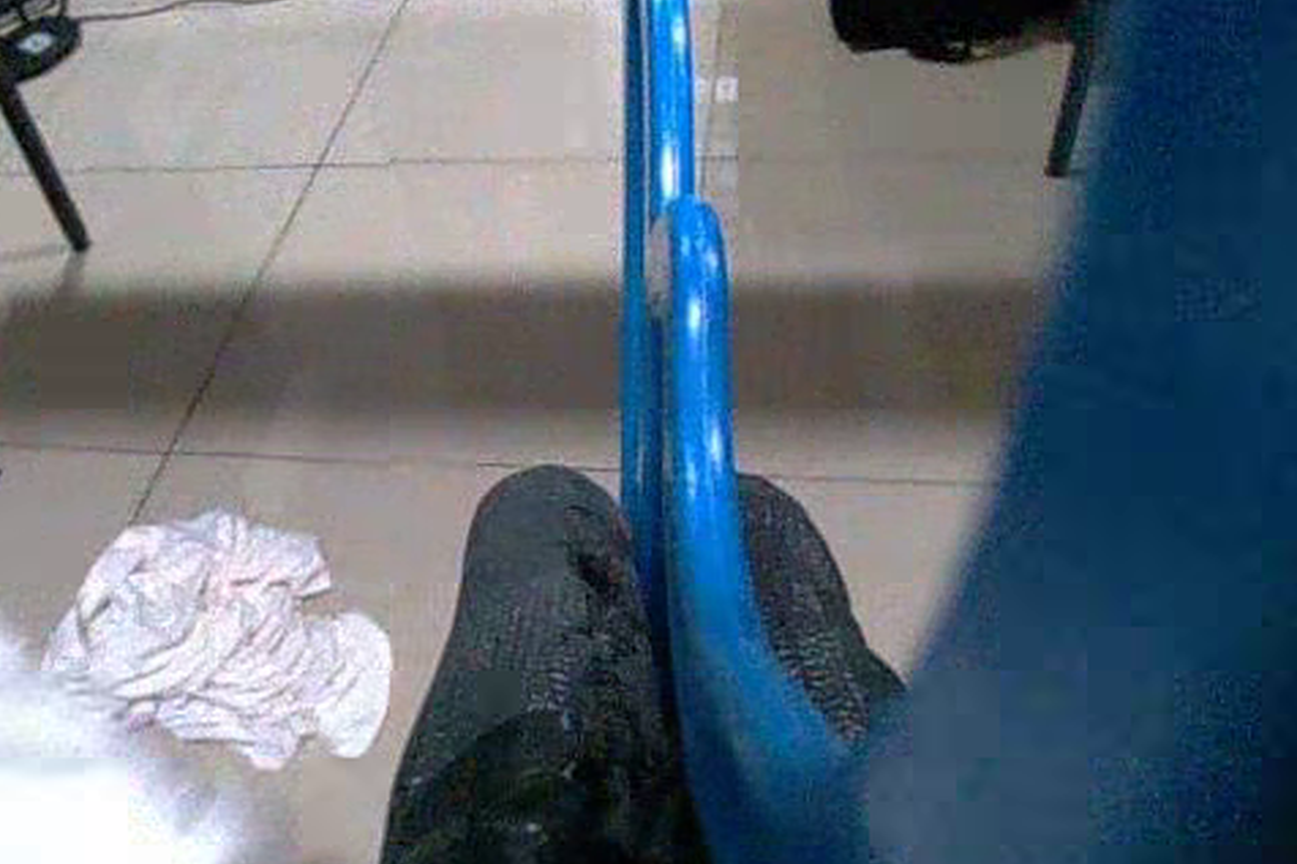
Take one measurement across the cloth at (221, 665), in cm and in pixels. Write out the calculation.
True span ≈ 21.9 cm
Opposite edges: (196, 739), (268, 530)
Apparent span = √((268 − 196)² + (739 − 530)²) = 221 px
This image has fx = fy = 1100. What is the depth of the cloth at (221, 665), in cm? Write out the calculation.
Depth = focal length × true span ÷ apparent span = 1100 × 21.9 ÷ 221 = 109.0 cm
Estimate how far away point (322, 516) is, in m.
1.130
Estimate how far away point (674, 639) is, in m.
0.070
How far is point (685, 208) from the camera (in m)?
0.089
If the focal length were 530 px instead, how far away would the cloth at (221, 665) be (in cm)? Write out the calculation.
Depth = focal length × true span ÷ apparent span = 530 × 21.9 ÷ 221 = 52.5 cm
